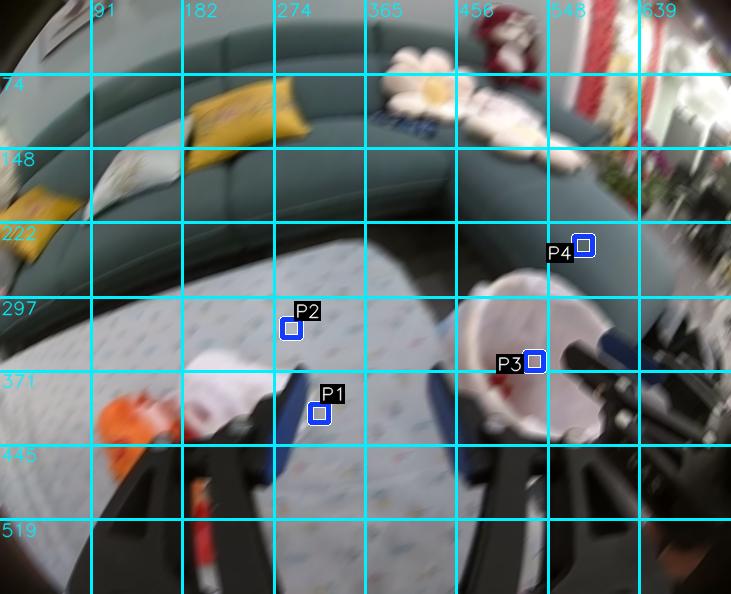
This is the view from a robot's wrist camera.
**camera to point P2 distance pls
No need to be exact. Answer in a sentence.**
Point P2 lies at roughly 34 cm from the camera.

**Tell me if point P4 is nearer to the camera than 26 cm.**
no

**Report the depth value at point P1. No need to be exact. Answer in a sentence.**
The depth of point P1 is 27 cm.

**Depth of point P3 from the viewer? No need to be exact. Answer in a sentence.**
Measured from the camera, point P3 is 44 cm away.

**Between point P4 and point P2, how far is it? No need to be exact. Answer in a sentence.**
distance from point P2 to point P4 is roughly 67 cm

